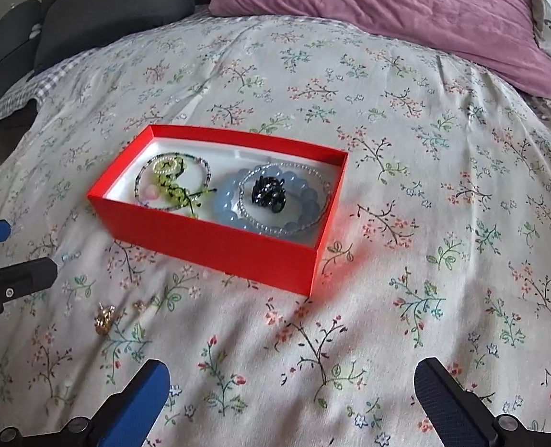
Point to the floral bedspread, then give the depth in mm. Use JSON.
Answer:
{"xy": [483, 252], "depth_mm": 209}

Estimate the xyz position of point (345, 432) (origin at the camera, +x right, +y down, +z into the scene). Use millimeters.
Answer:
(40, 120, 136)

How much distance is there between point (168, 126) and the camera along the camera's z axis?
240mm

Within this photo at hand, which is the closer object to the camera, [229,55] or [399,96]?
[399,96]

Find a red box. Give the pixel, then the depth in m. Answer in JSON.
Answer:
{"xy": [214, 247], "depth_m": 0.186}

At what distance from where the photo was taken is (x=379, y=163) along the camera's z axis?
0.272 m

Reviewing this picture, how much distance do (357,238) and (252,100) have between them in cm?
22.4

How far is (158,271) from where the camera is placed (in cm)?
21.3

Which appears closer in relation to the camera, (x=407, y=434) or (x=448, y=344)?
(x=407, y=434)

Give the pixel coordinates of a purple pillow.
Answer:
(392, 3)

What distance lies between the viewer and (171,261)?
0.218 m

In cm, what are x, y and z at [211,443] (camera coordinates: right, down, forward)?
(-4.1, 12.6, 13.5)

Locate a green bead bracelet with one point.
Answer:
[171, 184]

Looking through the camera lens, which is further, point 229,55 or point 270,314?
point 229,55

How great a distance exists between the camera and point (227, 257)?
19.2 centimetres

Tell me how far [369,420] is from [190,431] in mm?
111

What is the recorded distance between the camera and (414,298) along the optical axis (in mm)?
186

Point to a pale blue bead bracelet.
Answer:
(305, 218)

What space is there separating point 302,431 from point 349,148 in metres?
0.249

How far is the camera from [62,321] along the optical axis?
0.190 meters

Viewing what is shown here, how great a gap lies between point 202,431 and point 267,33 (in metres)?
0.523

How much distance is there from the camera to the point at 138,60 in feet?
1.473
